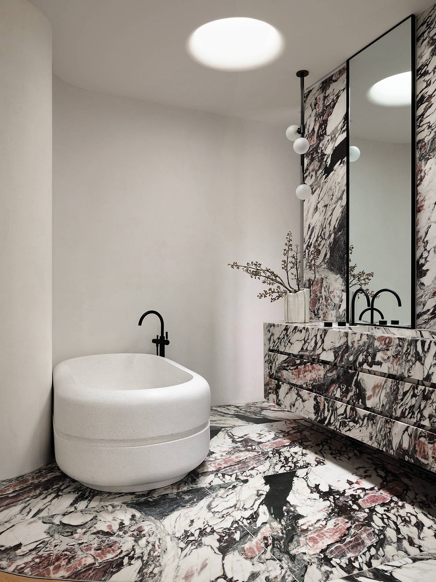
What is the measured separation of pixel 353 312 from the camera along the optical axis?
290cm

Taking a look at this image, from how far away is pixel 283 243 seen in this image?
3949 millimetres

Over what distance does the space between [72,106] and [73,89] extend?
0.42ft

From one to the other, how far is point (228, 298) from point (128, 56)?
2.00 m

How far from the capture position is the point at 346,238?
117 inches

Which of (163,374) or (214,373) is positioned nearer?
(163,374)

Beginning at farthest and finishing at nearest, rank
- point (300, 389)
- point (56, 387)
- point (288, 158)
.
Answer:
1. point (288, 158)
2. point (300, 389)
3. point (56, 387)

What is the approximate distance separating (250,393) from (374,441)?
175cm

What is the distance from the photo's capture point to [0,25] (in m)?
2.25

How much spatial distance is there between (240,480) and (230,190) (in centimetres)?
246

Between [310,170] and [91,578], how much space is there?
3.06m

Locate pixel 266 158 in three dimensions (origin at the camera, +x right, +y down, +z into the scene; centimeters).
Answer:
(45, -122, 390)

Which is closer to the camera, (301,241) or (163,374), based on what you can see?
(163,374)

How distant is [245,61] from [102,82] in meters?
1.08

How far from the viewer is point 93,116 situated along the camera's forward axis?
3.25m

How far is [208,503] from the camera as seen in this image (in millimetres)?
1931

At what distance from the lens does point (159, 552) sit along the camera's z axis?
1.56 m

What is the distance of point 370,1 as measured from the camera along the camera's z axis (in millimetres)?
2373

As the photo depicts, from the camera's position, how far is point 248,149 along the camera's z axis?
383 centimetres

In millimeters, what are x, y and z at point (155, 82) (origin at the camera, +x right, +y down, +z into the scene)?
(-470, -1561, 3173)

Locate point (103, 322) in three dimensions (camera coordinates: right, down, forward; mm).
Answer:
(-894, 246, 3237)

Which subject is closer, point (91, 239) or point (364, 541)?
point (364, 541)

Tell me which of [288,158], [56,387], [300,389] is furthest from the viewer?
[288,158]
